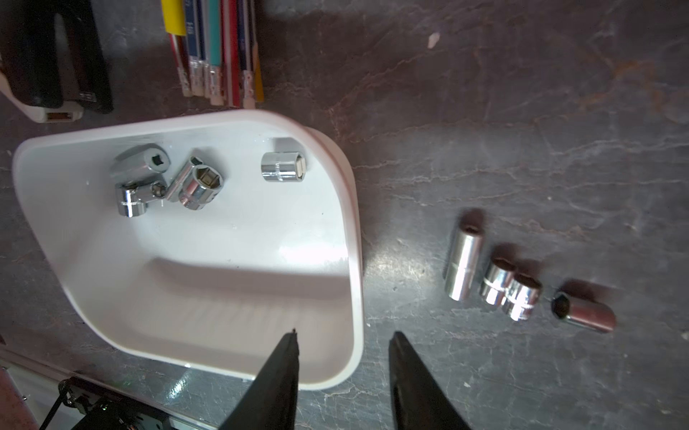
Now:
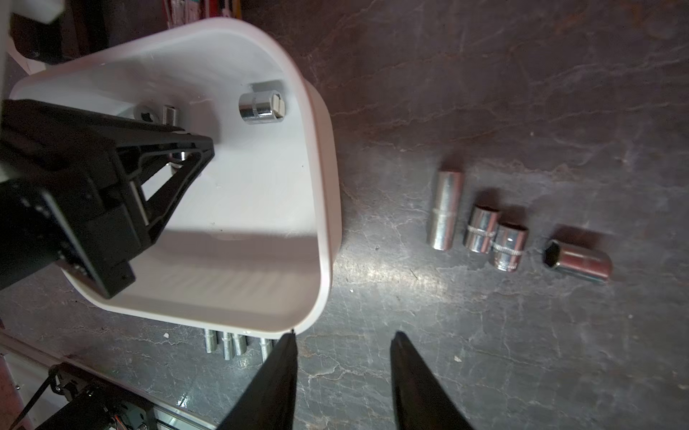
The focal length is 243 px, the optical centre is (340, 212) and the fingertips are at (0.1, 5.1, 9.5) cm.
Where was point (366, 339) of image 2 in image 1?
[381, 366]
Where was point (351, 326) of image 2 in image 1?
[367, 355]
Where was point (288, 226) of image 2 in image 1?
[309, 267]
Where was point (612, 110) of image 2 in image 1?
[626, 182]
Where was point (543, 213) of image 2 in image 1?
[554, 267]
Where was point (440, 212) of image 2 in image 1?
[459, 268]
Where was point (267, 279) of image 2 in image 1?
[289, 314]
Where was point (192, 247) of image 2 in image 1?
[208, 279]
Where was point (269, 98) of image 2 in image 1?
[293, 160]
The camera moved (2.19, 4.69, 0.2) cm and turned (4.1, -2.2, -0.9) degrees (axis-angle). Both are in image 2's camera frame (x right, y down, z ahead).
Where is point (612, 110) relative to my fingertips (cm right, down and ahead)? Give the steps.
In image 1: (626, 182)
Lens distortion: small
Without the rotation = (626, 182) rotated by (-4.1, 2.2, 0.9) degrees = (648, 203)
Shift in y = 203 - 110 = 93 px
Pixels from centre = 203 - 212 = -9 px
Depth = (focal length × move down - pixels from centre × move ahead) / shift = (243 × 4.69 - (-9) × 0.2) / 93 = (1139.67 - (-1.8)) / 93 = 1141.47 / 93 = 12.3 cm
Right of the camera ≈ 13.9 cm
Down from the camera ≈ -4.8 cm
From the fingertips = (right, down, depth) - fingertips = (13.9, -4.8, 12.3) - (0.1, 5.1, 9.5) = (13.8, -9.9, 2.8) cm
Between the fingers? no
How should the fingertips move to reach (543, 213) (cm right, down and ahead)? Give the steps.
In image 1: (554, 267)
Lens distortion: small
Without the rotation = (554, 267) rotated by (-4.1, 2.2, 0.9) degrees = (575, 292)
Shift in y = 292 - 213 = 79 px
Pixels from centre = 292 - 212 = 80 px
Depth = (focal length × move down - pixels from centre × move ahead) / shift = (243 × 4.69 - 80 × 0.2) / 79 = (1139.67 - 16) / 79 = 1123.67 / 79 = 14.2 cm
Right of the camera = (x - centre x) × depth / focal length = (543 - 340) × 14.2 / 243 = 11.9 cm
Down from the camera = (y - centre y) × depth / focal length = (213 - 212) × 14.2 / 243 = 0.1 cm
From the fingertips = (right, down, depth) - fingertips = (11.9, 0.1, 14.2) - (0.1, 5.1, 9.5) = (11.8, -5.0, 4.7) cm
Between the fingers? no
